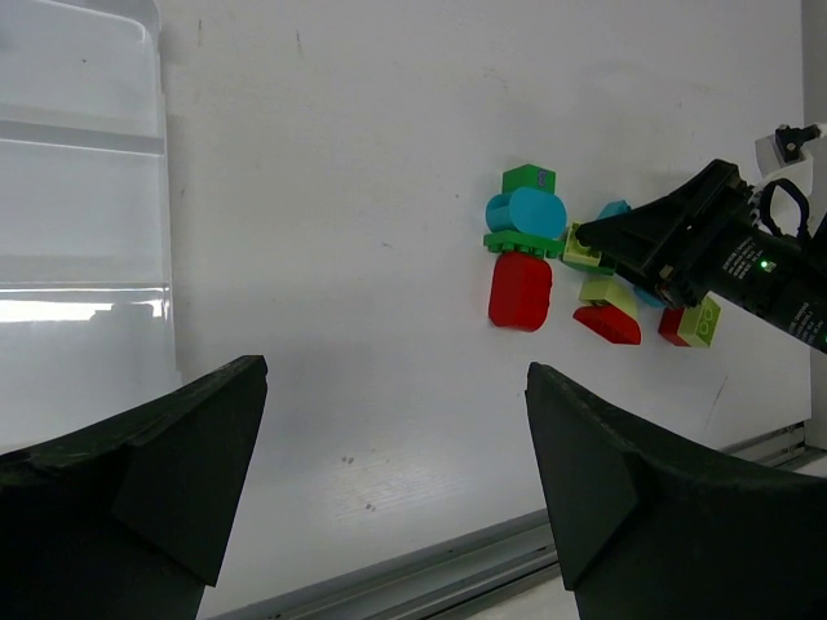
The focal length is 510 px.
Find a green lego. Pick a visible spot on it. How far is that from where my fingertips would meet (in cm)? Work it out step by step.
Where the fingertips would meet: pixel (392, 371), depth: about 14.9 cm
Green lego: pixel (530, 175), depth: about 41.2 cm
Forward = object depth - fingertip depth = 41.2 - 14.9 = 26.3 cm
Right of the fingertips: about 10.1 cm
Down from the fingertips: about -13.0 cm
Total distance = sqrt(forward^2 + right^2 + down^2) = sqrt(26.3^2 + 10.1^2 + (-13.0)^2) = 31.0 cm
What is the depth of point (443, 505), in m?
0.407
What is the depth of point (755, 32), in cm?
64.0
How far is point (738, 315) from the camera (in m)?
0.621
